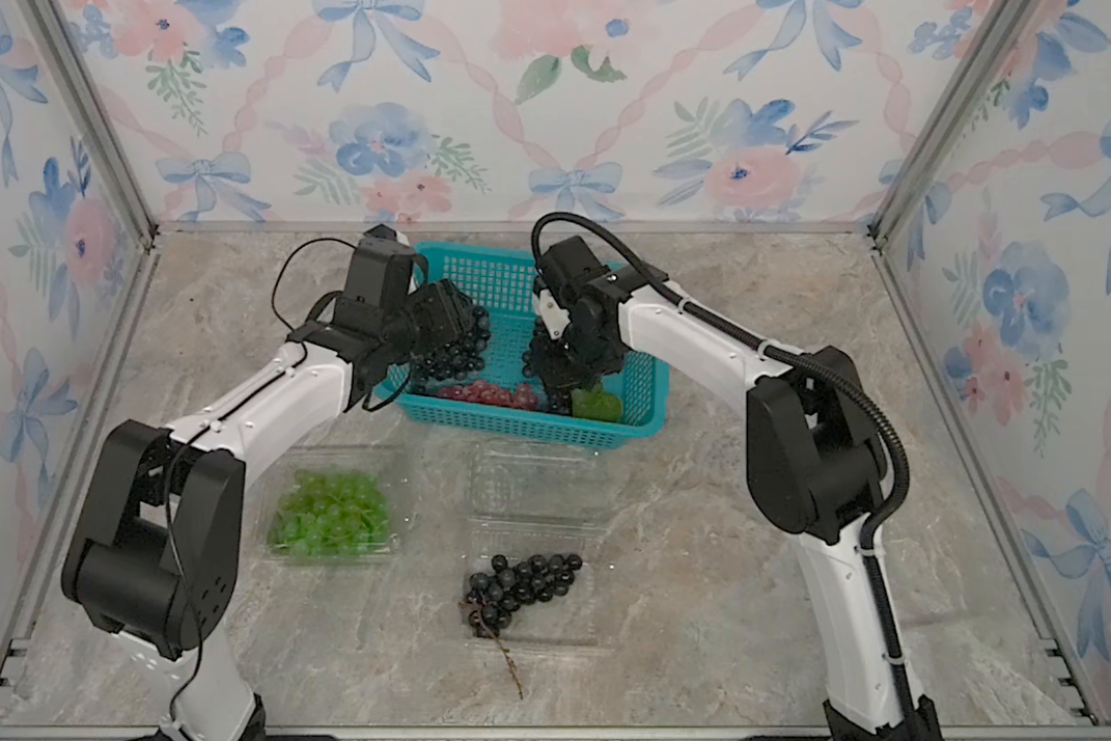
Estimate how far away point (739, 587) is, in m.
0.881
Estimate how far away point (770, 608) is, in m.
0.867
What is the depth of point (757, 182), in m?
1.203
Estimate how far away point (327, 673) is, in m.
0.823
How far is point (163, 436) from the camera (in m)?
0.510
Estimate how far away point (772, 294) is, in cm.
115.6
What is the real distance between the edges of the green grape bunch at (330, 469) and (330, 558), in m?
0.097
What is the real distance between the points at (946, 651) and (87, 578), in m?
0.855
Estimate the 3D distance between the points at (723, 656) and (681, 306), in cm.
41.0
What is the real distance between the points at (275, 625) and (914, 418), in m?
0.845
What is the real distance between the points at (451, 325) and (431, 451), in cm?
22.7
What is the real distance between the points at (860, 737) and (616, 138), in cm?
79.1
